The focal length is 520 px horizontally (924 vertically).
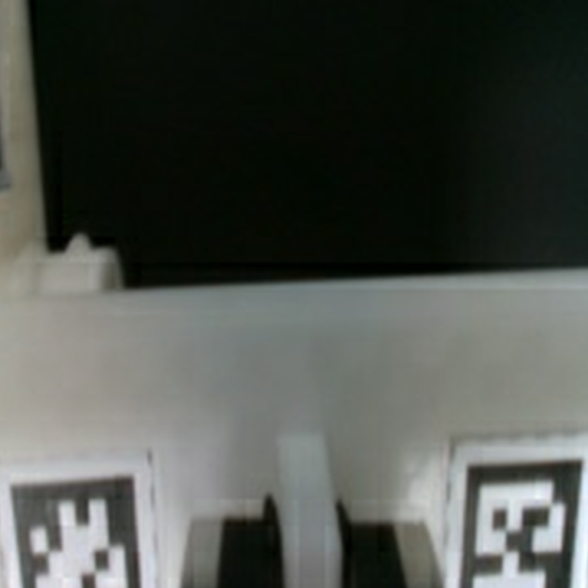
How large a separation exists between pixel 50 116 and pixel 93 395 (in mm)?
48

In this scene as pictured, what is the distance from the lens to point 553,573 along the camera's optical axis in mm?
88

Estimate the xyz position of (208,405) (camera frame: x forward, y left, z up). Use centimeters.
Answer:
(8.0, 1.3, -1.0)

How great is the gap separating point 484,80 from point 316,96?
0.150ft

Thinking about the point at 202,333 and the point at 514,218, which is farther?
the point at 514,218

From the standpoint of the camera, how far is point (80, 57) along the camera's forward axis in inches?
4.46

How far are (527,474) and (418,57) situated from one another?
0.077 metres

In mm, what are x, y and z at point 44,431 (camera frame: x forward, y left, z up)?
(79, 38, -12)

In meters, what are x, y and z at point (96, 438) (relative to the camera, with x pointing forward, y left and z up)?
(0.079, 0.030, -0.013)

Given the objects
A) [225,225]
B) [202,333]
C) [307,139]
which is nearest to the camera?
[202,333]

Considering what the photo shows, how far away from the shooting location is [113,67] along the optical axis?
12.0 cm

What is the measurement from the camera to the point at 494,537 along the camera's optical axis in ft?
0.283

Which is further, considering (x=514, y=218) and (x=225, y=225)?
(x=514, y=218)

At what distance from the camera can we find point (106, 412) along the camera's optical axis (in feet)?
0.259

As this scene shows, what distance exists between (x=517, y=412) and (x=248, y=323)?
0.043 meters

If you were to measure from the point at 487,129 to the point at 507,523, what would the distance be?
0.252 feet

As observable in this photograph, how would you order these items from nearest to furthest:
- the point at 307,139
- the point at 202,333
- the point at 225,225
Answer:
the point at 202,333, the point at 225,225, the point at 307,139

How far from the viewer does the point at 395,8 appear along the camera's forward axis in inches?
5.47

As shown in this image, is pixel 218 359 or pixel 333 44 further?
pixel 333 44

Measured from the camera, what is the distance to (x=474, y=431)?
0.274 feet

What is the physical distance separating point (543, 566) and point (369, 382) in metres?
0.035

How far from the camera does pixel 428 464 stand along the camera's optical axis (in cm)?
8.4

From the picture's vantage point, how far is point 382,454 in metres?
0.083
